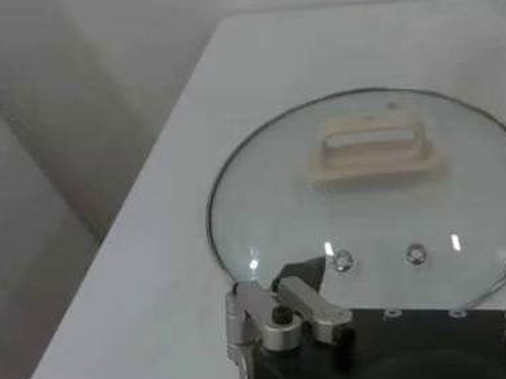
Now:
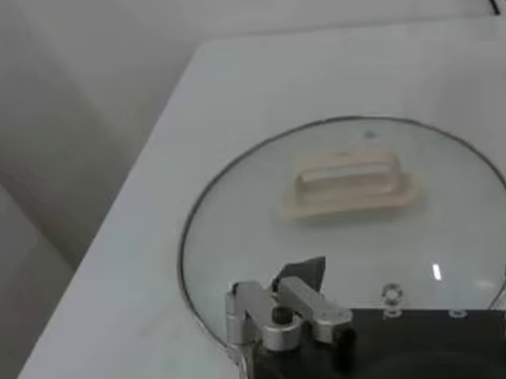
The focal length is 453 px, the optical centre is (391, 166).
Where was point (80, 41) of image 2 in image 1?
[104, 15]
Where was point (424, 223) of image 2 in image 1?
[447, 189]
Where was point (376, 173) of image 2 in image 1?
[400, 138]
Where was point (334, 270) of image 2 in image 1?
[356, 234]
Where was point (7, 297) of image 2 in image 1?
[36, 264]
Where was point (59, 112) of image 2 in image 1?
[84, 86]
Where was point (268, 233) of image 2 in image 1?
[293, 196]
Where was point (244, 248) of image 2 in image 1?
[270, 210]
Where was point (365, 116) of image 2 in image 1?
[386, 89]
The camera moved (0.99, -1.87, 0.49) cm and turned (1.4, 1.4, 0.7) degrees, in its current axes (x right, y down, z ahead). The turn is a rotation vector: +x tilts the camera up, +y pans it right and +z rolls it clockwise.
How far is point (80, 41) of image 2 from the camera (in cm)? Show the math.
Same point in image 1: (104, 15)
Lens distortion: small
With the camera's turn undone = (104, 15) rotated by (-1.4, -1.4, -0.7) degrees = (89, 28)
Disparity in y = 28 - 41 = -13 px
Pixels from centre = 28 - 166 = -138 px
Depth = (focal length * move down - pixels from centre * move ahead) / disparity = (453 * (-1.87) - (-138) * 0.49) / (-13) = (-847.11 - (-67.62)) / (-13) = -779.49 / (-13) = 60.0 cm
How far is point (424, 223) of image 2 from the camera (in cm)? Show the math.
Same point in image 1: (447, 189)
Lens distortion: small
With the camera's turn undone = (447, 189) rotated by (-1.4, -1.4, -0.7) degrees = (436, 199)
Disparity in y = 199 - 223 = -24 px
Pixels from centre = 199 - 166 = 33 px
Depth = (focal length * move down - pixels from centre * move ahead) / disparity = (453 * (-1.87) - 33 * 0.49) / (-24) = (-847.11 - 16.17) / (-24) = -863.28 / (-24) = 36.0 cm
